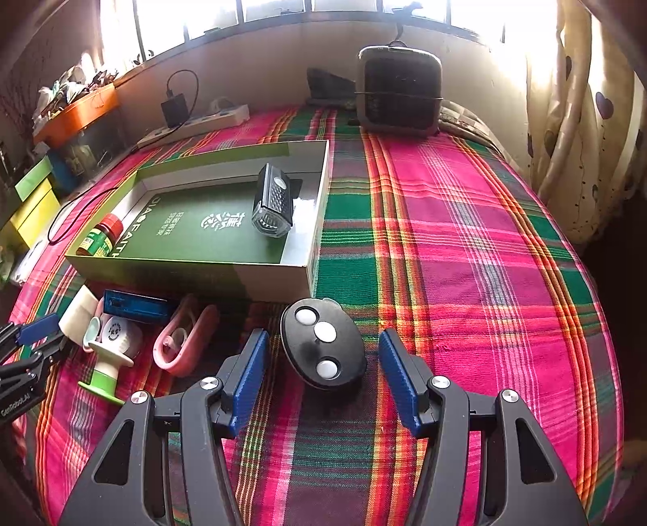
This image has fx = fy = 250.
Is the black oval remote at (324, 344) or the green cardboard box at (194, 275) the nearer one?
the black oval remote
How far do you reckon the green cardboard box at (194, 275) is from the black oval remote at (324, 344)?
8.2 centimeters
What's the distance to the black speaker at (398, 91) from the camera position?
24.6 centimeters
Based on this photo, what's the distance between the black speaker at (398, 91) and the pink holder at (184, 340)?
34.2 centimeters
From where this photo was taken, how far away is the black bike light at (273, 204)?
16.0 centimeters
